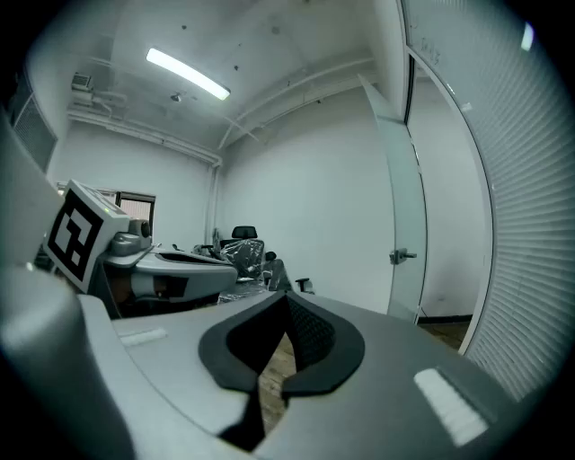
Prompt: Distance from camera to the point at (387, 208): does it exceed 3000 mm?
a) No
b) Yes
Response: a)

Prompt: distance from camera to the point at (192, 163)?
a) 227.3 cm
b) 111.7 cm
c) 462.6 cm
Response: a)

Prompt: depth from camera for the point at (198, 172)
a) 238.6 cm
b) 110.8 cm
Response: a)

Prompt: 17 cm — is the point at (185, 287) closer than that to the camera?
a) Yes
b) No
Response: a)

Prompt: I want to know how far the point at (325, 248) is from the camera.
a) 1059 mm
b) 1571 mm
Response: b)

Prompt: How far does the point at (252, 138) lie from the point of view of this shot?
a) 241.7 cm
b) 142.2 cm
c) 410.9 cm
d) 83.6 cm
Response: a)

